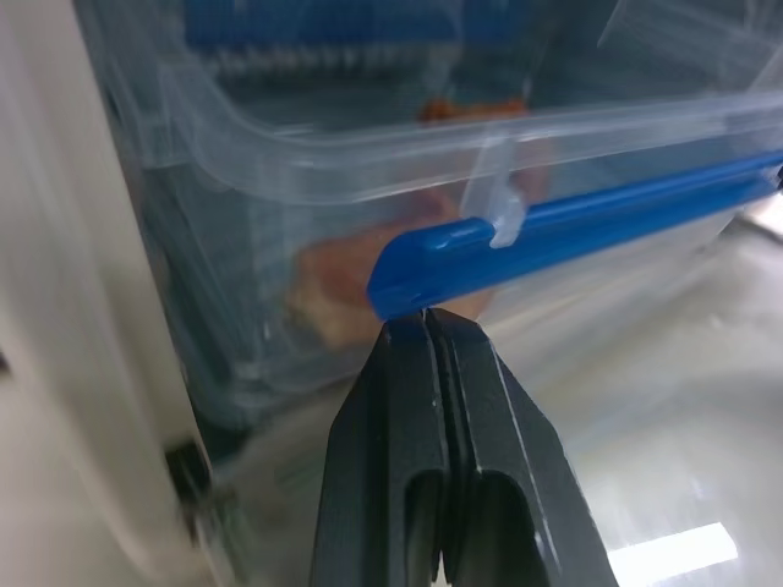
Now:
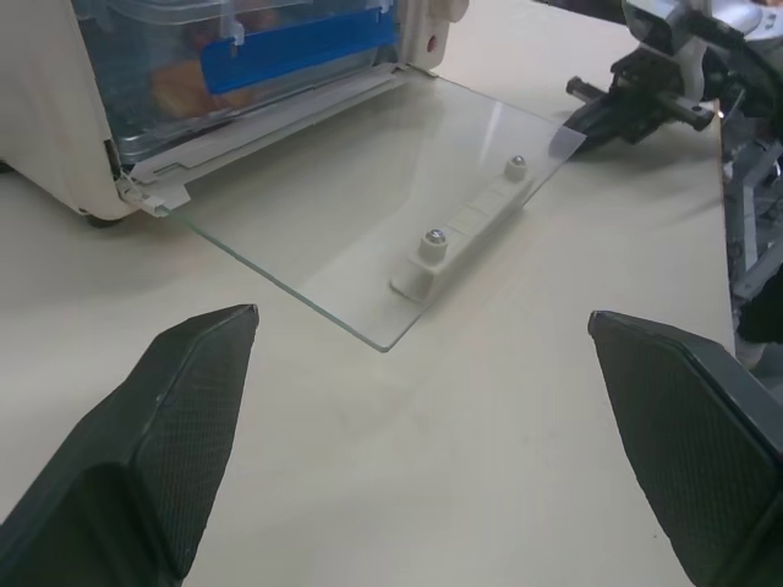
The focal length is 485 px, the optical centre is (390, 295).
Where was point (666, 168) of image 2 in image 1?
out of view
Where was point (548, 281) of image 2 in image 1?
out of view
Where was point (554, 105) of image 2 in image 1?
out of view
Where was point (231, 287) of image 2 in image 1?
out of view
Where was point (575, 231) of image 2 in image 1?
out of view
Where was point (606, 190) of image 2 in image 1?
out of view
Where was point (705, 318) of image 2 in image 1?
out of view
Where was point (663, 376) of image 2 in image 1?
on the gripper
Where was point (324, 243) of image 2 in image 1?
out of view
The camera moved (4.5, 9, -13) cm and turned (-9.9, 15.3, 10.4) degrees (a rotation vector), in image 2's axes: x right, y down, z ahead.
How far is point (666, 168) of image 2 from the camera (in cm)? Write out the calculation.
Match in image 1: out of view, so can't triangulate
Depth ≈ 34.5 cm
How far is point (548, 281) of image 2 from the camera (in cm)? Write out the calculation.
Match in image 1: out of view, so can't triangulate
Depth ≈ 24.4 cm
